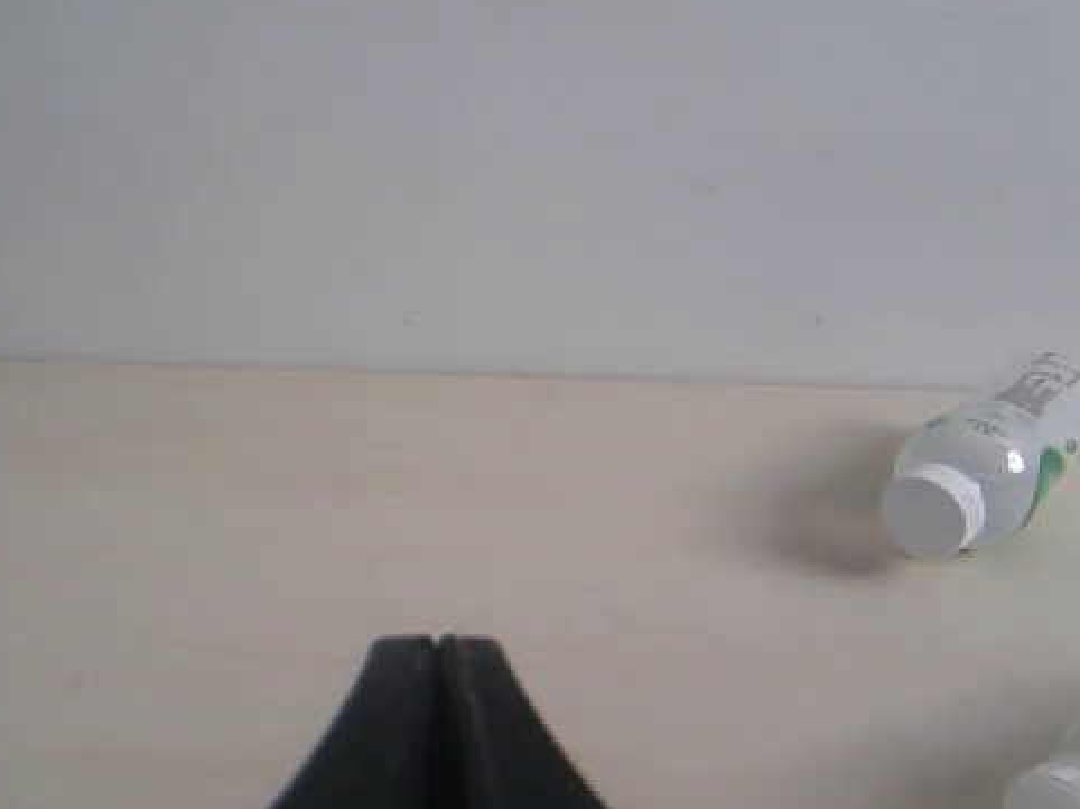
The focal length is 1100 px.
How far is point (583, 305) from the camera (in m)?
0.683
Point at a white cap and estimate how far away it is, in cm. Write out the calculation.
Location: (935, 512)
Edge pixels: (909, 471), (957, 550)
Span in pixels = sqrt((957 - 909)^2 + (550 - 471)^2) = 92 px
True span ≈ 4.0 cm
Distance from the camera = focal length * true span / span in pixels = 1100 * 4.0 / 92 = 47.8 cm
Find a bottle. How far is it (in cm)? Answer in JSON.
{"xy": [973, 473], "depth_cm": 49.7}
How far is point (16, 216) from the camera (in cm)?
66.5
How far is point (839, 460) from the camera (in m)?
0.613
